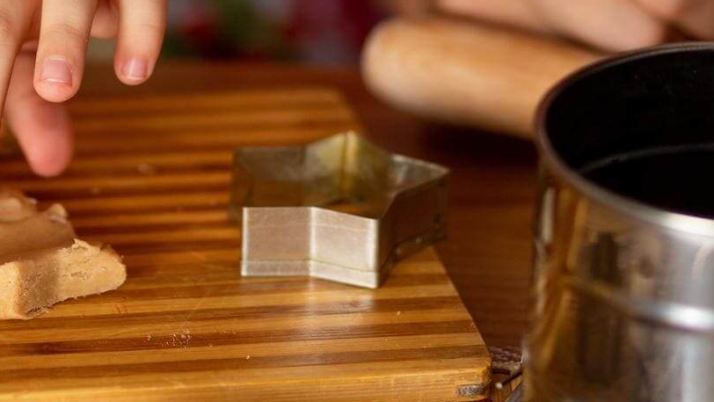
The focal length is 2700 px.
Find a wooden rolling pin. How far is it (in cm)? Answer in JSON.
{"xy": [465, 71], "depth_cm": 83.4}
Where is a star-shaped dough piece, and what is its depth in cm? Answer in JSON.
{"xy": [10, 266], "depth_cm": 72.0}
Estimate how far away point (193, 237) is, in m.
0.775
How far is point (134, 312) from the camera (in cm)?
73.2
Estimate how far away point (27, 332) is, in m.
0.721
